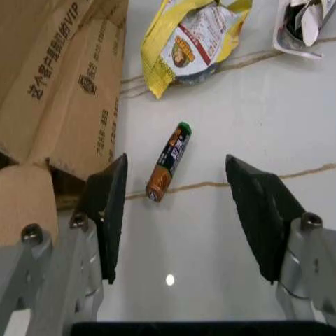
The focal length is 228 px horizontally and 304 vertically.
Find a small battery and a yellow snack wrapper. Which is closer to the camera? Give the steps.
Small battery: at (168, 162), depth ≈ 13.0 cm
Yellow snack wrapper: at (201, 35), depth ≈ 16.6 cm
Compare the depths: 13.0 < 16.6
Answer: small battery
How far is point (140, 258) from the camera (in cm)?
11.3
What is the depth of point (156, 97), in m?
0.171
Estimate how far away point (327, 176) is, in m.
0.120
